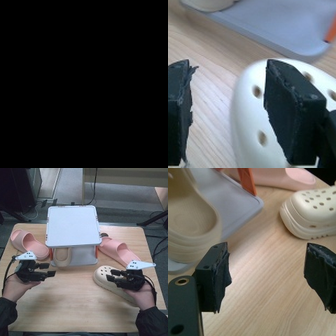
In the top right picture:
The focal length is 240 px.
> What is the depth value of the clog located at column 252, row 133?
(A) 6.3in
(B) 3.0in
A
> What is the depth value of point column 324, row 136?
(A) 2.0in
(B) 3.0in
B
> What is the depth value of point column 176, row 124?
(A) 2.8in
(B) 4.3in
A
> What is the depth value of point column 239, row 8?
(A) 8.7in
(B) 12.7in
B
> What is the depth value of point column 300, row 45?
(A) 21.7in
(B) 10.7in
B
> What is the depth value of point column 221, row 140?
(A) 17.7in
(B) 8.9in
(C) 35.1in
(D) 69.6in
B
